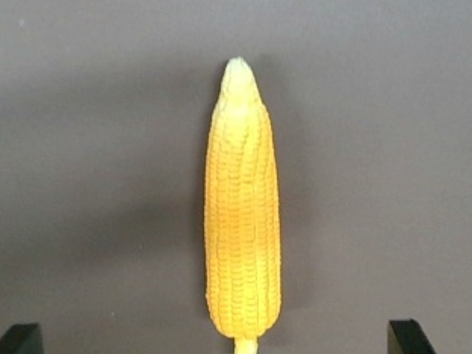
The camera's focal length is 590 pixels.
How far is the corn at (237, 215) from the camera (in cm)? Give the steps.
Actual span ≈ 4.8 cm
Opposite edges: (205, 216), (279, 214)
Span in pixels = √((279 − 205)² + (216 − 214)²) = 74 px
Distance = focal length × actual span ÷ span in pixels = 590 × 4.8 ÷ 74 = 38.3 cm
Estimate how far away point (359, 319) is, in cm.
42.5
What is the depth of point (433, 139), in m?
0.397
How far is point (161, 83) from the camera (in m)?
0.387
